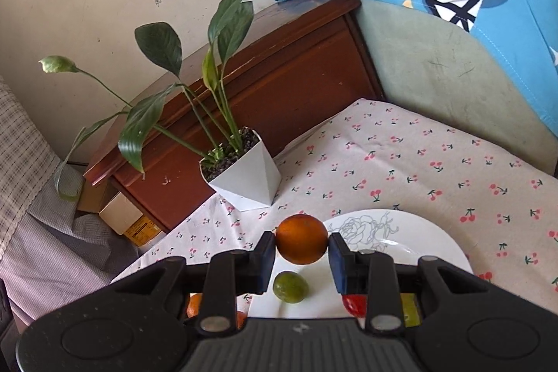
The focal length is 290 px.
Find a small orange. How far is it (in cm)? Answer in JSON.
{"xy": [300, 234], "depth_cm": 13.6}
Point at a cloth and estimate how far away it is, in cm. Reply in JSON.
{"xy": [534, 238], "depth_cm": 17.9}
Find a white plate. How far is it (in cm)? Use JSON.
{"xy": [406, 236], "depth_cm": 24.1}
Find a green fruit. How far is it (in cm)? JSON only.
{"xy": [289, 287], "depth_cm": 23.9}
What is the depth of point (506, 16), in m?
0.186
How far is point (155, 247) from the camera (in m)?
0.434
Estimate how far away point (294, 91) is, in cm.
42.7
